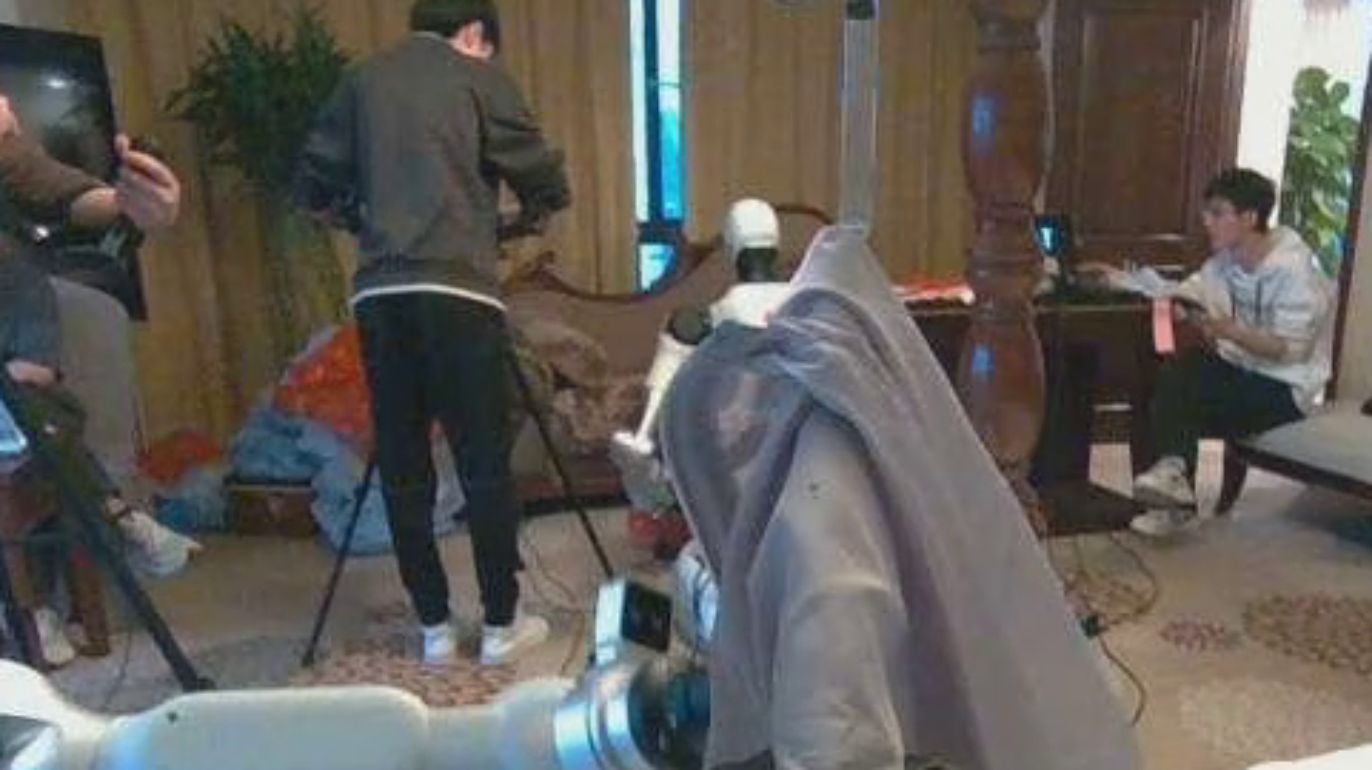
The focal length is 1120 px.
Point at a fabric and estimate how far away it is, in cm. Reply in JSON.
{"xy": [420, 135], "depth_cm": 251.5}
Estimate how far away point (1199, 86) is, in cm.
487.2
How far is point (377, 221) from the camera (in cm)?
254.6
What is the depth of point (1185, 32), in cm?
477.6
